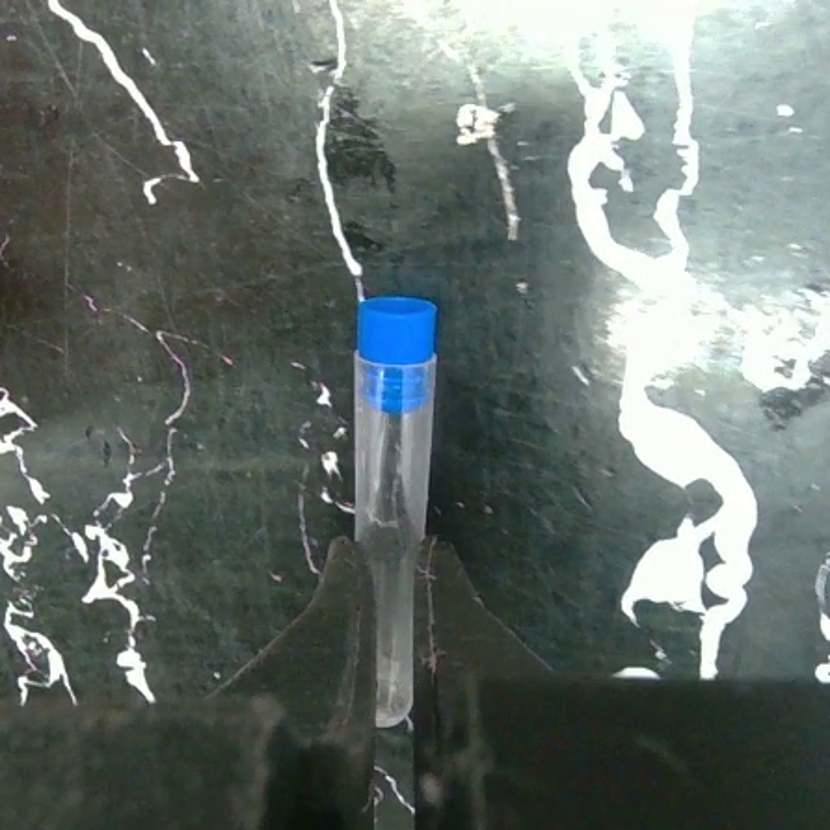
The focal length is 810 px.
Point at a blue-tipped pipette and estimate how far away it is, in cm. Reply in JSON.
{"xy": [397, 321], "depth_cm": 13.0}
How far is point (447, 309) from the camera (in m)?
0.142
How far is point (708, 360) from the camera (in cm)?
14.0
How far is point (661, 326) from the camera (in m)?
0.139
